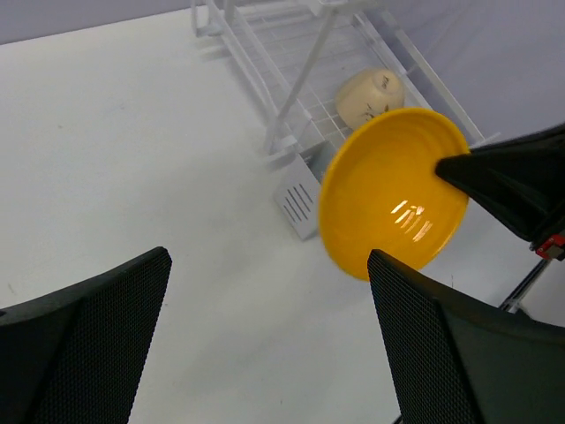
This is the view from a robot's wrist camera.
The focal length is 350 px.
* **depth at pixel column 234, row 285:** 17.4 inches
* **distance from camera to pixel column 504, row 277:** 23.1 inches
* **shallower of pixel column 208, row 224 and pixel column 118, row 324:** pixel column 118, row 324
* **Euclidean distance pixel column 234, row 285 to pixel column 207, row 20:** 17.4 inches
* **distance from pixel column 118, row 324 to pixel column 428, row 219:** 9.3 inches
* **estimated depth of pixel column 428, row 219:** 10.6 inches
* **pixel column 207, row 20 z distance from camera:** 22.6 inches
